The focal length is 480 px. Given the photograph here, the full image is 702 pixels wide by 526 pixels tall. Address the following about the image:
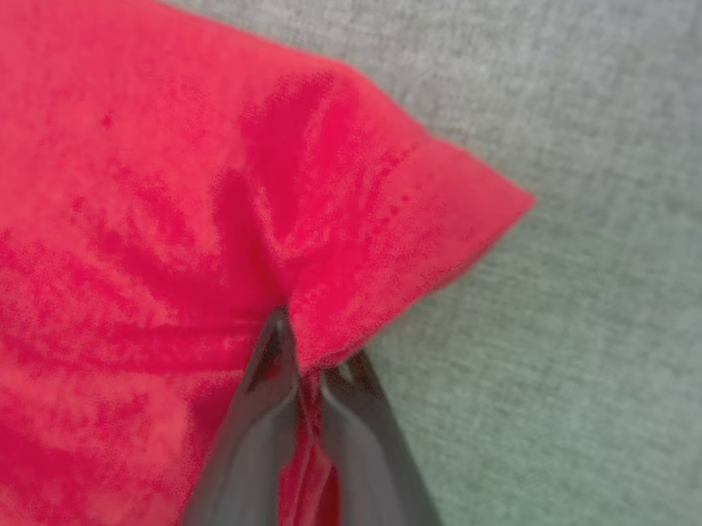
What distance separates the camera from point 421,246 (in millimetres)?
86

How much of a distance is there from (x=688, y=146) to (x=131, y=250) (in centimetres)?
10.3

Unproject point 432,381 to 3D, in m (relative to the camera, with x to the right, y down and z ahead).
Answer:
(0.015, 0.023, 0.093)

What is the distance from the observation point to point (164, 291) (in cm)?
9.4

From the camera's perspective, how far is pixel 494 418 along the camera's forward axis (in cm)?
9.3

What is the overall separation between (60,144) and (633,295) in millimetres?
113

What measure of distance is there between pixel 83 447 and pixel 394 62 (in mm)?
103

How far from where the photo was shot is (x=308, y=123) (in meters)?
0.087

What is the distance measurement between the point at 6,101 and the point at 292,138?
0.061 metres

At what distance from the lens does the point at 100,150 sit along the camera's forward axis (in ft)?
0.304

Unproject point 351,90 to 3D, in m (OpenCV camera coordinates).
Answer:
(0.000, -0.030, 0.086)

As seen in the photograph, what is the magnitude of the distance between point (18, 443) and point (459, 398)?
100 mm

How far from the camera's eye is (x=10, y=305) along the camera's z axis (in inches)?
3.88

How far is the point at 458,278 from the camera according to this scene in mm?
90

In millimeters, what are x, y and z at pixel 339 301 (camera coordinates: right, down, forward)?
(-2, 7, 88)

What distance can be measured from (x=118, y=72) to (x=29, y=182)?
0.098 ft

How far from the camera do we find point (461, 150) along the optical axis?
0.088 meters

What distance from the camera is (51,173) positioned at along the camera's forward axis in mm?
94
